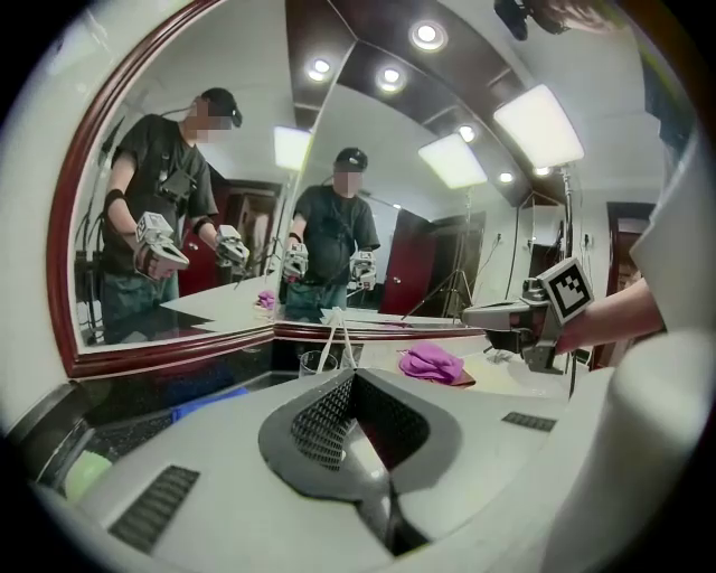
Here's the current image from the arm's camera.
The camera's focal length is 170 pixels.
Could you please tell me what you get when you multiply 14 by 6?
The result is 84.
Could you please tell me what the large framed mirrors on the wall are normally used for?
They are normally used for looking at one's own reflection, such as when grooming.
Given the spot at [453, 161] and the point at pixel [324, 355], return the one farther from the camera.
The spot at [453, 161].
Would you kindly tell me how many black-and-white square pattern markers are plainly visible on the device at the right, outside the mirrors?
There is one plainly visible marker.
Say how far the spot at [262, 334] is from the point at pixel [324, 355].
Around 5.6 inches.
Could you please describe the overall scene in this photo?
This is a fisheye view of an indoor room with large wood-framed mirrors above a counter holding a few items, including a bright purple-pink cloth. The mirrors reflect a person in dark clothes and a cap holding a gripper device in each hand. Part of a gripper fills the foreground, and bright lights shine from above.
